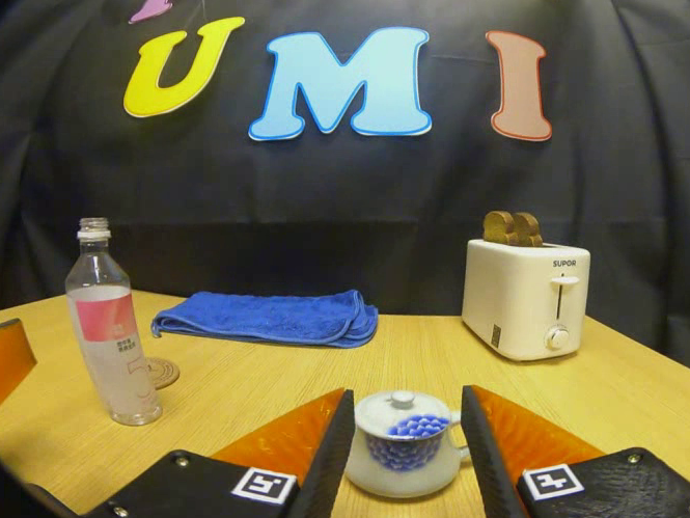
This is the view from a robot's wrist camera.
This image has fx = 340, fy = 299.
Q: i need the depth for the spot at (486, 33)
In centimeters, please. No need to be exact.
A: 53
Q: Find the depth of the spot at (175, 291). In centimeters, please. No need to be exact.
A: 65
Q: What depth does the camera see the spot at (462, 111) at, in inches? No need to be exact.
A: 22
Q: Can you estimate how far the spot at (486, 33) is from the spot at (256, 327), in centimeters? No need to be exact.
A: 81
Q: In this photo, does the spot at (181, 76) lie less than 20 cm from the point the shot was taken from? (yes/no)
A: No.
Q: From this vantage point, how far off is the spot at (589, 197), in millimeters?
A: 543
